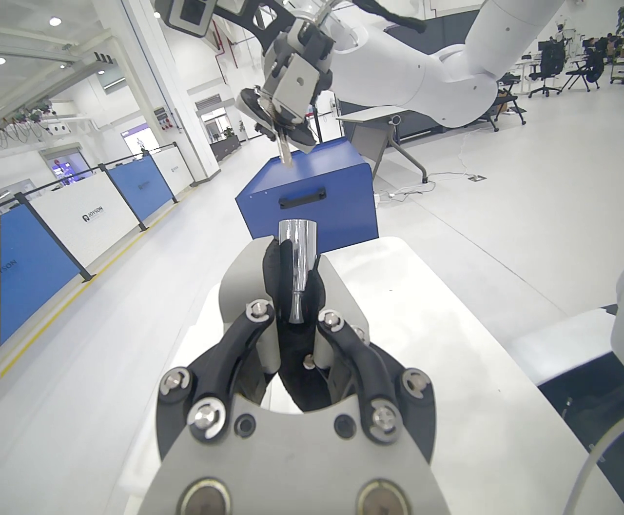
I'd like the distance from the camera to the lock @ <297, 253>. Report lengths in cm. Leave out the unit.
12.0
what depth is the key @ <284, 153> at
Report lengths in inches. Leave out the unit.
5.4
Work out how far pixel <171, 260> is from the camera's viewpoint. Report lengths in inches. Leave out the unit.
103.3
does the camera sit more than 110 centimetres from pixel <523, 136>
yes
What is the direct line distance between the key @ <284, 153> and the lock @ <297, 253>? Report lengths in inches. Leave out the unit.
2.5
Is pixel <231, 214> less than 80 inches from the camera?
no
